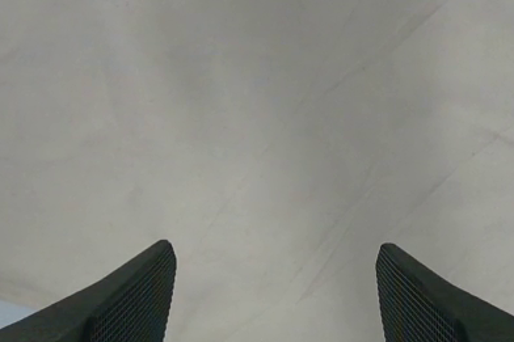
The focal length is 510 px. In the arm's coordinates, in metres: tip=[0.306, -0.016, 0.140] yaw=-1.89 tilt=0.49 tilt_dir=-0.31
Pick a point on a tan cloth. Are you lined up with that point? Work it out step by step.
Tan cloth: at (274, 70)
Spot straight below the gripper: (278, 135)
Offset right in the picture ~ -0.002 m
Offset up in the picture ~ 0.034 m
Picture right, in the arm's axes = (cos(yaw), sin(yaw)) = (cos(-1.89), sin(-1.89)) = (-0.314, -0.949)
Picture up, in the arm's axes = (-sin(yaw), cos(yaw)) = (0.949, -0.314)
Move = offset right * picture right + offset up * picture up = -0.002 * (-0.314, -0.949) + 0.034 * (0.949, -0.314) = (0.033, -0.009) m
Target = tip + move = (0.306, -0.016) + (0.033, -0.009) = (0.339, -0.025) m
Distance to move = sqrt(0.033**2 + (-0.009)**2) = 0.034 m
Lined up (within 0.02 m)? 0.034 >= 0.02, so no
